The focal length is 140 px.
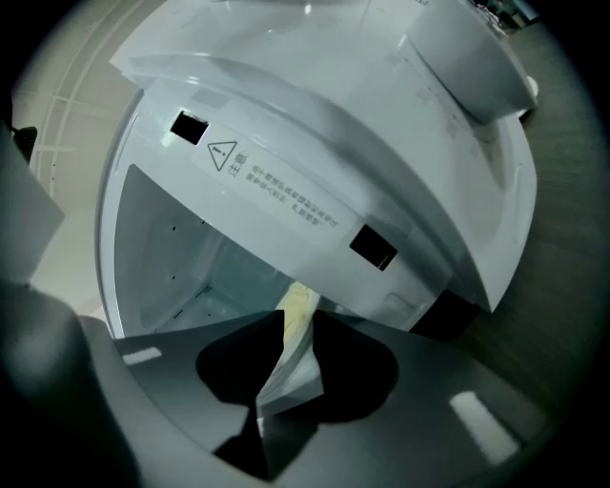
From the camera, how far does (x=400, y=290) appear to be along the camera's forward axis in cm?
6.5

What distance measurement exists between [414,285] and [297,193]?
75 millimetres

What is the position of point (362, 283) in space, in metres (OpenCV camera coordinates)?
(0.029, 0.020, 0.063)

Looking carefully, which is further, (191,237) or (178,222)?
(191,237)

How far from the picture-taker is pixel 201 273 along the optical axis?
11.38 inches

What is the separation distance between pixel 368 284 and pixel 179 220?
0.711 feet

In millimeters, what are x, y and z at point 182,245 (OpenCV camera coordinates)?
(-177, 5, 180)

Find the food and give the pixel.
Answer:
(297, 304)

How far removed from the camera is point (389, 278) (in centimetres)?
6.3

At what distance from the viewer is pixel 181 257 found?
191 mm

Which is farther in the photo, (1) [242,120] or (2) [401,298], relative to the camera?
(2) [401,298]

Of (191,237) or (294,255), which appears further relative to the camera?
(191,237)

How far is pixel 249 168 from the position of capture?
50 millimetres

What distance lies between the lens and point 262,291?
34.6cm

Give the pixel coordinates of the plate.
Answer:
(291,376)

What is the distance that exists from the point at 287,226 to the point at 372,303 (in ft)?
0.188

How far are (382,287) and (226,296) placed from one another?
0.396 m

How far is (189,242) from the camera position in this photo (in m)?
0.190

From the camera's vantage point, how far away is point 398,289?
0.065 meters
